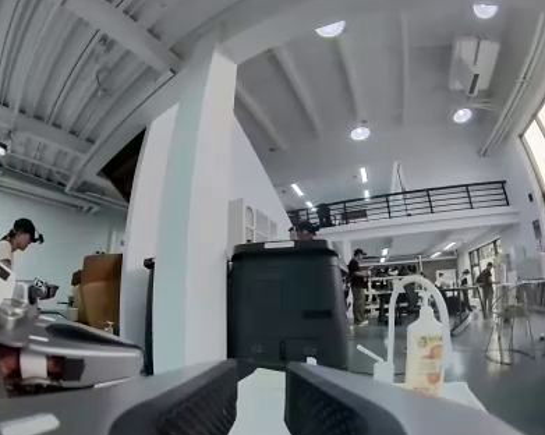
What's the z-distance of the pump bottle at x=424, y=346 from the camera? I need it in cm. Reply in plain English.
The distance between the lens and the pump bottle at x=424, y=346 is 40.0 cm.
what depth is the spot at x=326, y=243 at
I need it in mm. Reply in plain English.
From the viewpoint of this photo, the spot at x=326, y=243 is 881 mm away.
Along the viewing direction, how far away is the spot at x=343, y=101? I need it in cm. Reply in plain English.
The range from the camera to the spot at x=343, y=101 is 490.5 cm.
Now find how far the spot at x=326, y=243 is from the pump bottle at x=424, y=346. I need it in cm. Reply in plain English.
Between the pump bottle at x=424, y=346 and the spot at x=326, y=243, the distance is 54.2 cm.
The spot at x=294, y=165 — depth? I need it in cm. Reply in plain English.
The estimated depth of the spot at x=294, y=165 from the camera is 638.7 cm.
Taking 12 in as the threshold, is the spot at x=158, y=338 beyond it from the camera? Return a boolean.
True
